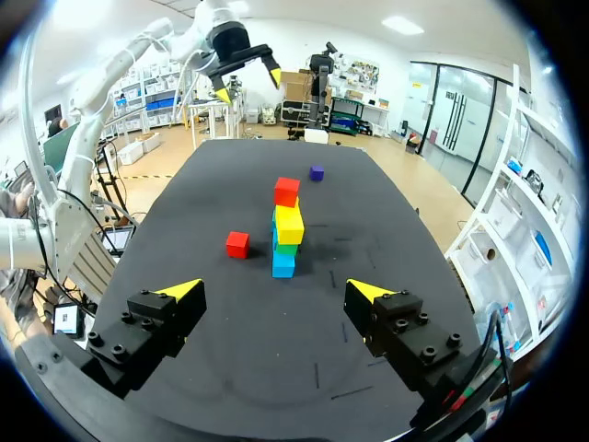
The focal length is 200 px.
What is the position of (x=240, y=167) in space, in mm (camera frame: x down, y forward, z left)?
(-139, 552, 121)

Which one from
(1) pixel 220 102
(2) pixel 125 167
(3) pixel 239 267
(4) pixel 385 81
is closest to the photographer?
(3) pixel 239 267

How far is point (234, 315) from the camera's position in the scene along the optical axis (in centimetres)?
23.2

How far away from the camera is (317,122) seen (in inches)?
99.18

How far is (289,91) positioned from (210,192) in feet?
11.99

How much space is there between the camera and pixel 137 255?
280 millimetres

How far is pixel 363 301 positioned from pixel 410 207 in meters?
0.51

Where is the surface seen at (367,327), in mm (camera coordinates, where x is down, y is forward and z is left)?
(49, 67, -37)

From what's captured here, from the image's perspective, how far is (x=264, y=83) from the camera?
11.450 ft

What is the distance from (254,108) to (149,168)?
8.881 feet

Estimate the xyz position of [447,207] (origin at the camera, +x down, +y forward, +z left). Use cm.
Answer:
(-9.5, 198.9, -231.8)

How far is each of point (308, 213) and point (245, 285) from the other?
0.686 ft

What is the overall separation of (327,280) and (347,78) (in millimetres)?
4862

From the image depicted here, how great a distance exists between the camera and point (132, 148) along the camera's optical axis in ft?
7.17

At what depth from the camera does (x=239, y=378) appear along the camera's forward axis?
0.542 ft

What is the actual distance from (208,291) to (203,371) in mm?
121

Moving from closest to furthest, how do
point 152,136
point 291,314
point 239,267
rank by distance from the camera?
point 291,314
point 239,267
point 152,136

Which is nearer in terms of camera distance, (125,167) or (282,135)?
(125,167)

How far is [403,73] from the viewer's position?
3282 mm

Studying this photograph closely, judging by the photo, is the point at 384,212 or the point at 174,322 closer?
the point at 174,322

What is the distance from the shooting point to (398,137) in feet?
13.50

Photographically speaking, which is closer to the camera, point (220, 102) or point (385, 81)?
point (220, 102)

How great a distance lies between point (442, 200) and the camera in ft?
6.93
